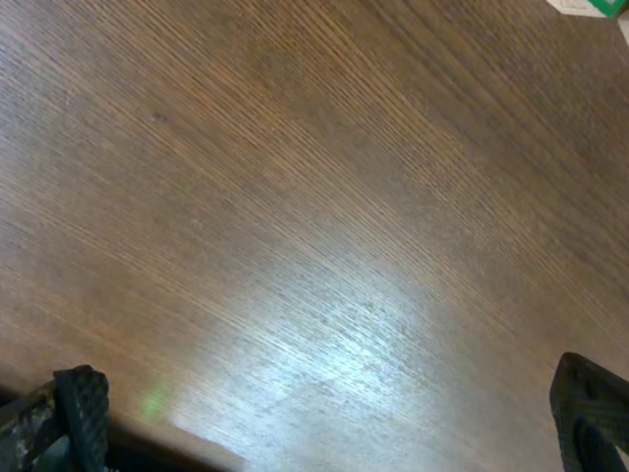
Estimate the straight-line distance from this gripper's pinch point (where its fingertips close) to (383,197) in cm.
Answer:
14.8

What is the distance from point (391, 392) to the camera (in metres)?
0.306

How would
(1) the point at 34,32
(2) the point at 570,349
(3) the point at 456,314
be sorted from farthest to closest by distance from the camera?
(2) the point at 570,349 > (3) the point at 456,314 > (1) the point at 34,32

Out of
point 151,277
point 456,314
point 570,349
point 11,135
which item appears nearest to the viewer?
point 11,135

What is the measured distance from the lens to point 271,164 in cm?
21.6

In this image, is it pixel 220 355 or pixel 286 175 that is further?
pixel 220 355

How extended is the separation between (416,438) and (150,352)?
21.4 cm

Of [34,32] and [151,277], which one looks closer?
[34,32]

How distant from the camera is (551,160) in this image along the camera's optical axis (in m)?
0.222

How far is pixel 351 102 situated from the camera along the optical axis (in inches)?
7.98

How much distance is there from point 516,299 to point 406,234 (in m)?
0.092

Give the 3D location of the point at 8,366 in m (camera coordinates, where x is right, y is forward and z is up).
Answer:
(-0.200, 0.277, -0.085)

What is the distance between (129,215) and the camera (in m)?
0.226

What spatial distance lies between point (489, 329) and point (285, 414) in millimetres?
158

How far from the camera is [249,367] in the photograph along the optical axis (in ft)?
0.943

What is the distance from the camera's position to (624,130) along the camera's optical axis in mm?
216

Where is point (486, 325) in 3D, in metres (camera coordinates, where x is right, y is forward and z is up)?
(0.113, 0.278, -0.059)

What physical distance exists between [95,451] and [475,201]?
0.681 ft

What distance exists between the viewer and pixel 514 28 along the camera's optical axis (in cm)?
19.0

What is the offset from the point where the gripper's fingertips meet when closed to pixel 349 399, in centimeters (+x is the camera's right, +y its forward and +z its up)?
(2.6, 21.2, -8.4)

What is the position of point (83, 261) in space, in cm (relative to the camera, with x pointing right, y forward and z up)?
(-13.0, 23.9, -1.4)

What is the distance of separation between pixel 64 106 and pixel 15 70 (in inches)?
0.93

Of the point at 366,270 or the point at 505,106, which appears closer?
the point at 505,106

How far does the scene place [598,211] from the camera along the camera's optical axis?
239 mm

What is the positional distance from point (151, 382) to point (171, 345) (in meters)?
0.038

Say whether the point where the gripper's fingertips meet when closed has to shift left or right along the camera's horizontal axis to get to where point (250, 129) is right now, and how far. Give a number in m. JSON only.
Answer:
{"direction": "left", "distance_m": 0.030}

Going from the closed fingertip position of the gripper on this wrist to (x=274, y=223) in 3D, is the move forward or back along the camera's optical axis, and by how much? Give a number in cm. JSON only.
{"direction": "forward", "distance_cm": 13.8}
